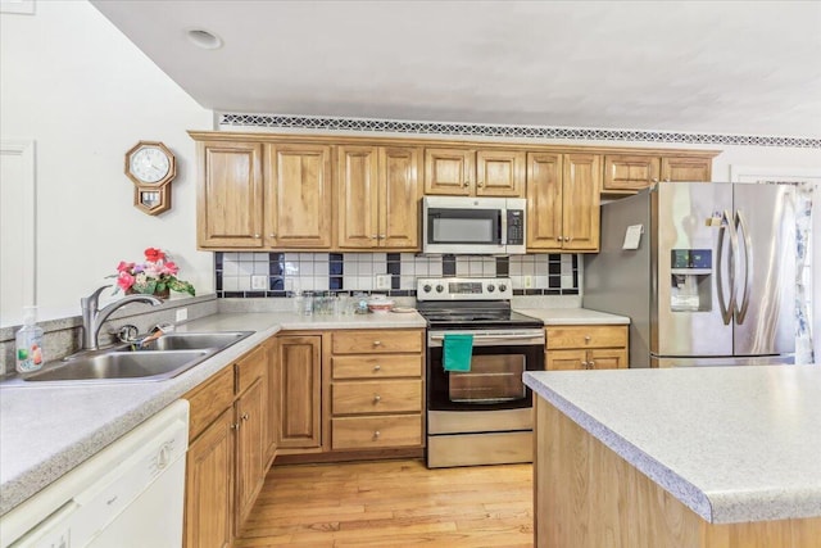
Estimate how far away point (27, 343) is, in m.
1.209
